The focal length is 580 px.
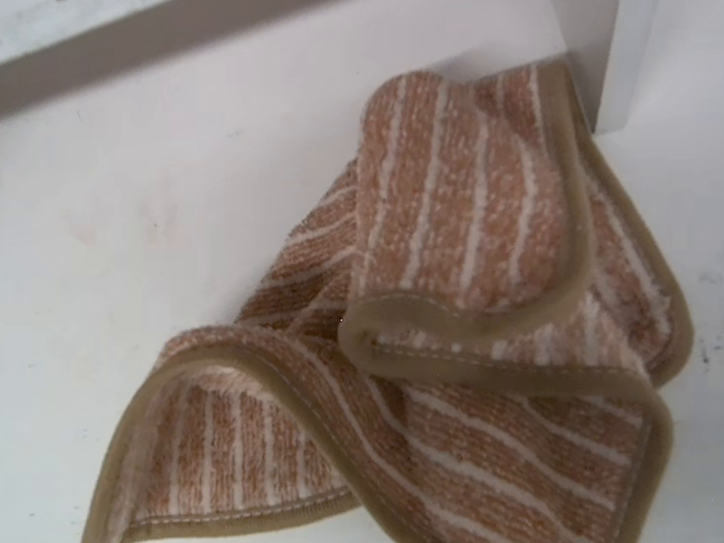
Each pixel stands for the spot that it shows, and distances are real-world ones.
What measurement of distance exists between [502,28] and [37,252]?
230 mm

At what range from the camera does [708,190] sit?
0.20m

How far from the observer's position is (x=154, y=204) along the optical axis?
25.7 centimetres

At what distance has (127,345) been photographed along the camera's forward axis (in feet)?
0.78

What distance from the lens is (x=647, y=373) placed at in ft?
0.62

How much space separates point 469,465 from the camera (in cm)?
17.7

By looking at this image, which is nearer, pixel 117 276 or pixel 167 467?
pixel 167 467

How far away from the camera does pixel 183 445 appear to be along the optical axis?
0.21 meters

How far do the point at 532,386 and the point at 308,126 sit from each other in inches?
5.46

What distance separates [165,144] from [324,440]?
169 mm

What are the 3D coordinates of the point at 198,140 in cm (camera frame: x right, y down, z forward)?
(-7.6, -5.6, 26.2)

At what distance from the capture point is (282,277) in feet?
0.73

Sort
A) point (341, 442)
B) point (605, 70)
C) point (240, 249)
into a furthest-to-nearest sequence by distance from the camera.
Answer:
point (240, 249), point (605, 70), point (341, 442)

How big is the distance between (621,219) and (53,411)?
23.2 cm

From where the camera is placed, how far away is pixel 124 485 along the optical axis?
18.3 cm

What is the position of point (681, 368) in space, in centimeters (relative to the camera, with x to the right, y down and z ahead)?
(9.6, 2.8, 18.7)

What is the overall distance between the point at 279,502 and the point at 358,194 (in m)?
0.10

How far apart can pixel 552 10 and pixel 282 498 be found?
203 millimetres

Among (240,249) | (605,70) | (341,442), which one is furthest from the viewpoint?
(240,249)

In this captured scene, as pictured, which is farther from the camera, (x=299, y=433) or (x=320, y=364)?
(x=299, y=433)

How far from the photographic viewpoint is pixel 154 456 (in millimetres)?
203

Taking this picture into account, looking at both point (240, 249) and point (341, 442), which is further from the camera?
point (240, 249)

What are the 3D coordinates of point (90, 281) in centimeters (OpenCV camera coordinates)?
(-12.4, 0.4, 25.3)
